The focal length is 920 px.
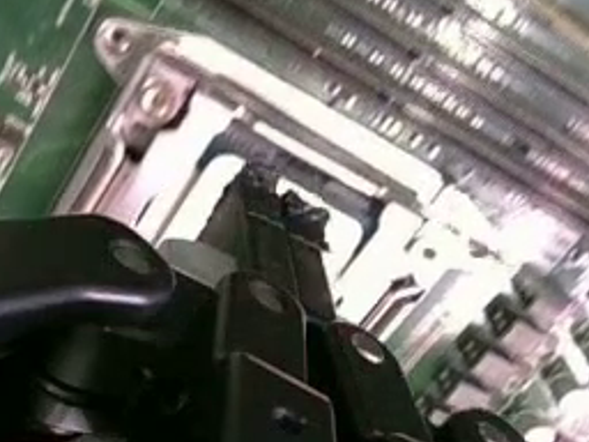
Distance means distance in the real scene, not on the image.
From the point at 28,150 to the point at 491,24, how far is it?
9.9 centimetres

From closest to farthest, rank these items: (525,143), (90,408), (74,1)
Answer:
(90,408)
(74,1)
(525,143)

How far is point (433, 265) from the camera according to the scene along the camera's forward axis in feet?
0.697

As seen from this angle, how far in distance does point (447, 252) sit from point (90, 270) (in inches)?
4.85

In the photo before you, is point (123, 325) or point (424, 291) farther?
point (424, 291)

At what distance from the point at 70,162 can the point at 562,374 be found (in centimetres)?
13.1

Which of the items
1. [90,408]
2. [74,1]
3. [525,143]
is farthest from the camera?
[525,143]

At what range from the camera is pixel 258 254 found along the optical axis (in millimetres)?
134

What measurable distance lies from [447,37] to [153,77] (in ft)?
0.195

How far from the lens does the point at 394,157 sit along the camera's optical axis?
202 mm

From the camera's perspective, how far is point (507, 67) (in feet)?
0.639

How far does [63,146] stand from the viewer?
195 mm

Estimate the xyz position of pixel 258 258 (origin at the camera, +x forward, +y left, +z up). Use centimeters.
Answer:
(13.4, 0.5, -0.6)

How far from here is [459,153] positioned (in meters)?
0.203

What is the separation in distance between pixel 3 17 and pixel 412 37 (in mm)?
82

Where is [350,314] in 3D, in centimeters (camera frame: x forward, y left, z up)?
(21.4, -1.3, -2.2)

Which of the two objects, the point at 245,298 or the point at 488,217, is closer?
the point at 245,298

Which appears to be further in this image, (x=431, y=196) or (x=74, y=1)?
(x=431, y=196)

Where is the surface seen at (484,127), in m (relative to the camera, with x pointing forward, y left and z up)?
(0.201, -0.039, 0.019)

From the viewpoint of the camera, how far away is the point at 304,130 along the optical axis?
0.641 feet

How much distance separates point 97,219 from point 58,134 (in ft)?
0.278

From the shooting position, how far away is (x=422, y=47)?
0.625ft

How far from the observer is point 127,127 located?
0.189 meters
